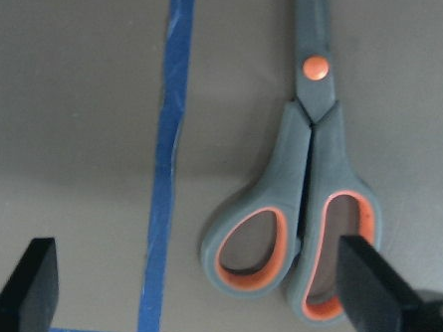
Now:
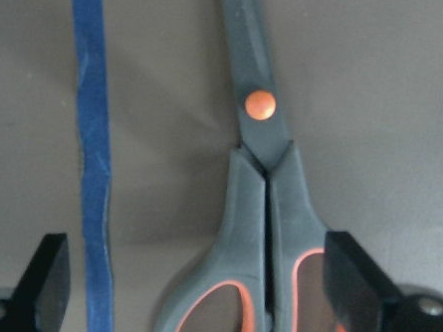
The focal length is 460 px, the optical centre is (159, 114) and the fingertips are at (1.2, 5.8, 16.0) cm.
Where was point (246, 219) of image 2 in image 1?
[291, 160]
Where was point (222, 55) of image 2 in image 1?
[289, 23]
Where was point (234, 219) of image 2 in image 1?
[281, 158]
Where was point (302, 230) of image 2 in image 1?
[336, 173]
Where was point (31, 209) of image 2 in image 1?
[116, 131]
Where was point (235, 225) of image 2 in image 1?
[281, 163]
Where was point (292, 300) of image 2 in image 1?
[320, 229]
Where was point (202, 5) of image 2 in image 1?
out of view
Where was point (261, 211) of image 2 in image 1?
[304, 154]
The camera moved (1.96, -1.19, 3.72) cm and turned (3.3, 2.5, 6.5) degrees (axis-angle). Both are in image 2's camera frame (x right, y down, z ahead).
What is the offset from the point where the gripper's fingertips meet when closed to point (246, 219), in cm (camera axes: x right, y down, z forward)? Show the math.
Match in image 1: (291, 160)
Lens distortion: small
With the camera's turn undone = (291, 160) rotated by (-3.3, -2.5, -6.5) degrees = (276, 172)
Shift in y = 172 − 219 = -47 px
Pixels from centre = 172 − 114 = 58 px
Depth = (focal length × move down − pixels from centre × move ahead) ÷ shift = (460 × (-1.19) − 58 × 3.72) ÷ (-47) = (-547.4 − 215.76) ÷ (-47) = -763.16 ÷ (-47) = 16.2 cm
Right of the camera = (x − centre x) × depth ÷ focal length = (246 − 159) × 16.2 ÷ 460 = 3.1 cm
Down from the camera = (y − centre y) × depth ÷ focal length = (219 − 114) × 16.2 ÷ 460 = 3.7 cm
Offset = (right, down, depth) − fingertips = (3.1, 3.7, 16.2) − (1.2, 5.8, 16.0) = (1.9, -2.1, 0.2) cm
If I closed now, would that point be between the fingertips? no
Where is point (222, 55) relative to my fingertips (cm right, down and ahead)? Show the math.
Match in image 1: (289, 23)
Lens distortion: small
With the camera's turn undone = (289, 23) rotated by (-3.3, -2.5, -6.5) degrees = (257, 38)
Shift in x = 257 − 222 = 35 px
Pixels from centre = 257 − 159 = 98 px
Depth = (focal length × move right − pixels from centre × move ahead) ÷ shift = (460 × 1.96 − 98 × 3.72) ÷ 35 = (901.6 − 364.56) ÷ 35 = 537.04 ÷ 35 = 15.3 cm
Right of the camera = (x − centre x) × depth ÷ focal length = (222 − 159) × 15.3 ÷ 460 = 2.1 cm
Down from the camera = (y − centre y) × depth ÷ focal length = (55 − 114) × 15.3 ÷ 460 = -2.0 cm
Offset = (right, down, depth) − fingertips = (2.1, -2.0, 15.3) − (1.2, 5.8, 16.0) = (0.9, -7.8, -0.7) cm
If I closed now, would that point be between the fingertips? no
